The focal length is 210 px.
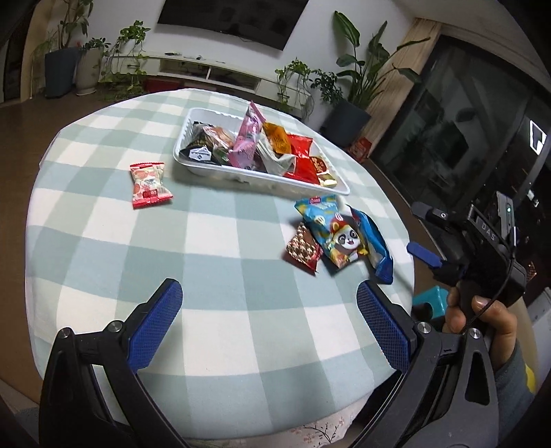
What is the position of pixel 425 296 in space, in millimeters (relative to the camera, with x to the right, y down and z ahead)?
(766, 373, 790)

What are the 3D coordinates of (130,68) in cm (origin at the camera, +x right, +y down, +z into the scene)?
(-124.7, -136.2, 122.3)

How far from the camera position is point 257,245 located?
0.218m

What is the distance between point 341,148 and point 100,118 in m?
2.445

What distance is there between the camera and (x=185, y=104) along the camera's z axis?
41.0cm

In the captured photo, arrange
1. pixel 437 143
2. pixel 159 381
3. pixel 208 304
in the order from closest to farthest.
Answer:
pixel 159 381 < pixel 208 304 < pixel 437 143

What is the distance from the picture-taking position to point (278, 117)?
22.61 inches

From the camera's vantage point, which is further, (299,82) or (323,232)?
(299,82)

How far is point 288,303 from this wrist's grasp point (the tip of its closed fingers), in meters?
0.068

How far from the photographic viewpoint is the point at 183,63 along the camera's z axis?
4.914 ft

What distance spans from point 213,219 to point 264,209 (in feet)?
0.227

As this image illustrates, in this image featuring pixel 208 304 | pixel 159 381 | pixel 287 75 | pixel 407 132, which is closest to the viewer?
pixel 159 381

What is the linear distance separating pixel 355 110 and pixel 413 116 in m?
1.099

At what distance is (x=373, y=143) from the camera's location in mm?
2345

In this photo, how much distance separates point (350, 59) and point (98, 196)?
6.990 feet

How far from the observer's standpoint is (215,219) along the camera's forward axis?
0.727 feet

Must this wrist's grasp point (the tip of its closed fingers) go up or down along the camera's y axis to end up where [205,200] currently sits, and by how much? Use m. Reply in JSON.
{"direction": "up", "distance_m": 0.058}

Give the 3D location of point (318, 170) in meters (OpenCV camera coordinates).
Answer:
(0.086, -0.088, 0.360)

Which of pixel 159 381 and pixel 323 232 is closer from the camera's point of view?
pixel 159 381

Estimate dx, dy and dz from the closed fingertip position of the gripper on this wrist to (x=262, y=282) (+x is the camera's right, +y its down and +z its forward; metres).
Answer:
(-0.006, 0.022, 0.059)

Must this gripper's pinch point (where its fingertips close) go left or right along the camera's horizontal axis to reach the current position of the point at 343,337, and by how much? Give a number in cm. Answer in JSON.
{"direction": "right", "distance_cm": 7.1}

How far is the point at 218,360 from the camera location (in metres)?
0.124

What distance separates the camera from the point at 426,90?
184.5 centimetres

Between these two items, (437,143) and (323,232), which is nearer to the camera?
(323,232)

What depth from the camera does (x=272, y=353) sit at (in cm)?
14.2

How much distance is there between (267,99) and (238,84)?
13.55 inches

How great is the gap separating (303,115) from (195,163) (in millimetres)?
2191
